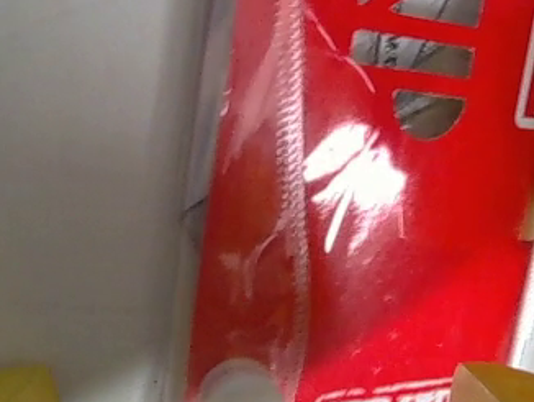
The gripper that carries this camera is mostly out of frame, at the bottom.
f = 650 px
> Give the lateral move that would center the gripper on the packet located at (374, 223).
It comes to 20 mm right.
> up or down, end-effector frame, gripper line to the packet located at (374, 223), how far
Jog 16 mm up.
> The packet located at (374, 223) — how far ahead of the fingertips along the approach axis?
About 21 mm along the axis.
